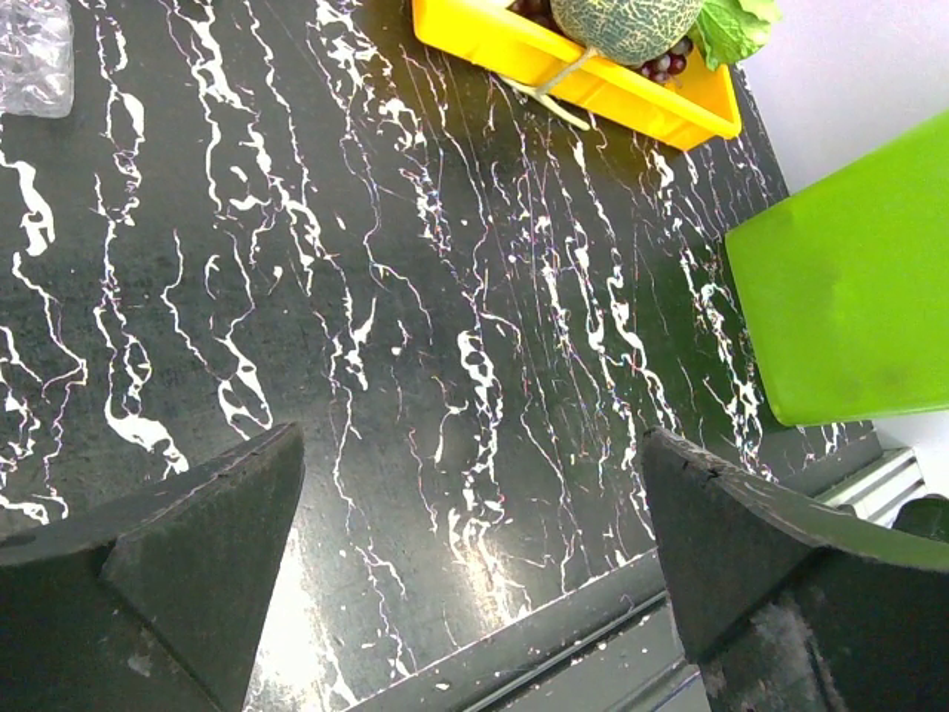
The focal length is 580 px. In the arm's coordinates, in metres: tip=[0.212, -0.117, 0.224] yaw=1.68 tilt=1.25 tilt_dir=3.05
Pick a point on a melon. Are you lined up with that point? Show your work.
Melon: pixel (630, 30)
Going straight down, the gripper lands at: (269, 499)
Error right in the image: about 0.186 m
Error up in the image: about 0.340 m
Image right, in the arm's axes = (cos(yaw), sin(yaw)) = (cos(1.68), sin(1.68)) = (-0.109, 0.994)
Image up, in the arm's axes = (-sin(yaw), cos(yaw)) = (-0.994, -0.109)
Move = error right * image right + error up * image up = 0.186 * (-0.109, 0.994) + 0.340 * (-0.994, -0.109) = (-0.358, 0.148) m
Goal = tip + move = (0.212, -0.117) + (-0.358, 0.148) = (-0.146, 0.031) m
Distance to move = sqrt((-0.358)^2 + 0.148^2) = 0.387 m
Lined up (within 0.02 m)? 0.387 >= 0.02, so no
